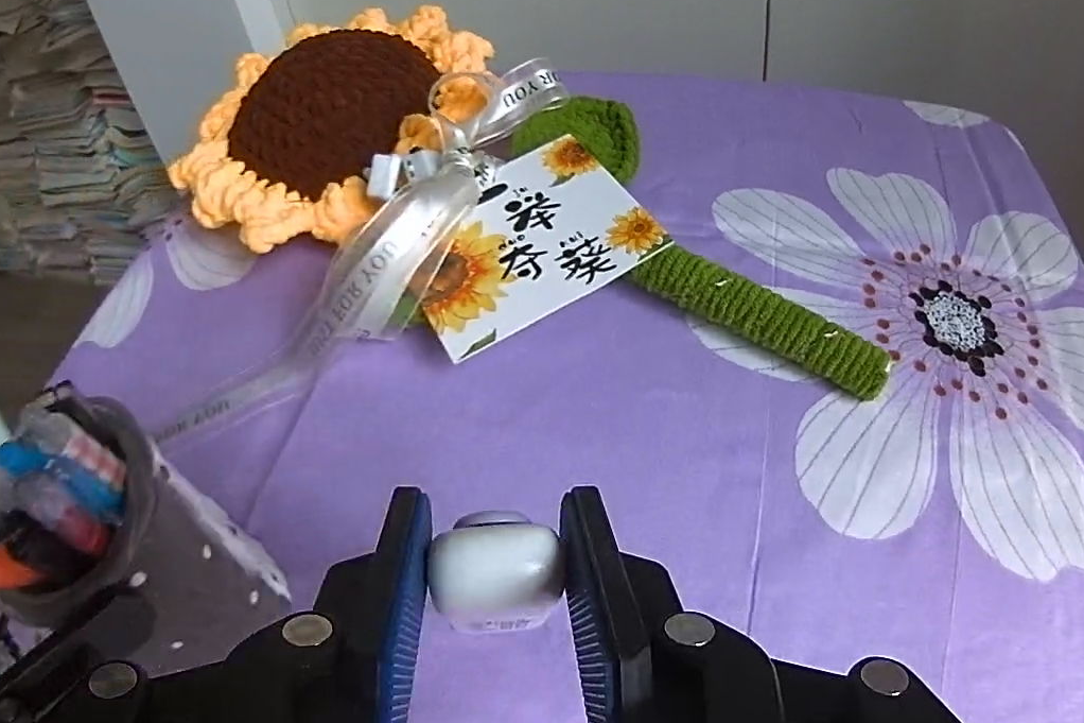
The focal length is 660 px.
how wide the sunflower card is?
roughly 107 millimeters
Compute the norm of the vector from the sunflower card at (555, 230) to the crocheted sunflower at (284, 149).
They're about 158 millimeters apart.
